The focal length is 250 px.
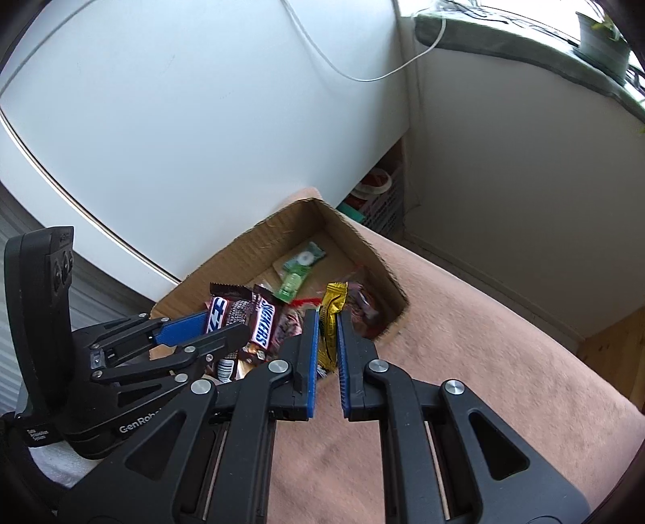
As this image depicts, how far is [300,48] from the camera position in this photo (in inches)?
9.67

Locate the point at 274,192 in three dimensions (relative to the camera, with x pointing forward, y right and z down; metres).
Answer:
(0.346, -0.071, -0.094)

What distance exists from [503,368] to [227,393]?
0.25 meters

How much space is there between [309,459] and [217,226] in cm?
28.8

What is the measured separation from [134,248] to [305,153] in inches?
10.78

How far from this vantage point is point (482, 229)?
0.71 meters

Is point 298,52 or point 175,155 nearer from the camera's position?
point 175,155

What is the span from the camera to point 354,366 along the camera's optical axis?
0.08 metres

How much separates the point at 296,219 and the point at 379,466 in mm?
282

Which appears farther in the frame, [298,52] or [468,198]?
[468,198]

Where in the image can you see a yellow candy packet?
(333, 323)

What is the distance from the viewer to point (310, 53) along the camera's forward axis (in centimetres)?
26.1

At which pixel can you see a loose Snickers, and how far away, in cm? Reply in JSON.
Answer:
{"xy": [264, 323], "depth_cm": 24.0}

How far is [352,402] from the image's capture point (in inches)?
2.63

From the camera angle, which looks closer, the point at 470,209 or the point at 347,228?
the point at 347,228

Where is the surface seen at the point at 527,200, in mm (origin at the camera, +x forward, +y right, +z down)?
(487, 546, -153)

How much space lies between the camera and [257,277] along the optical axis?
0.30 metres

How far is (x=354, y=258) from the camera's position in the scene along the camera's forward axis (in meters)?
0.28

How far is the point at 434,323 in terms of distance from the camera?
23.5 cm
